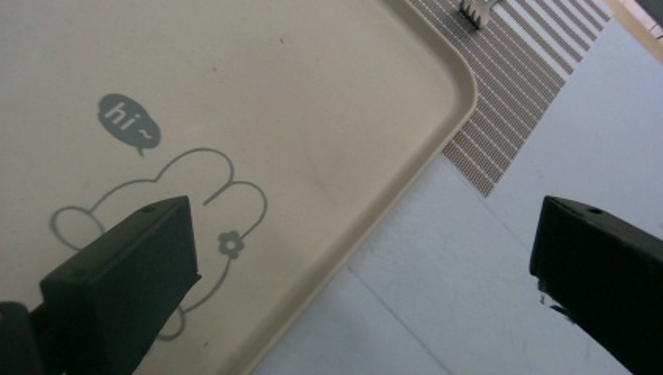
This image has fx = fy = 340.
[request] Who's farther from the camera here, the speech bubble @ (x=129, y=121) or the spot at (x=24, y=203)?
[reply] The more distant is the speech bubble @ (x=129, y=121).
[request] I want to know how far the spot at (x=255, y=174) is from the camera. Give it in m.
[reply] That's 0.163 metres.
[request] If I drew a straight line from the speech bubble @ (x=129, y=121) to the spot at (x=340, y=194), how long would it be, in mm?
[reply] They're about 104 millimetres apart.
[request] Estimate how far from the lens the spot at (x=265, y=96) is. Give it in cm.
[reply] I'd say 17.8 centimetres.
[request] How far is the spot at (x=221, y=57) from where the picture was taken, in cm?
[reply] Its depth is about 17.7 centimetres.
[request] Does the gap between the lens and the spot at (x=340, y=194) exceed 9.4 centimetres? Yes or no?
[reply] yes
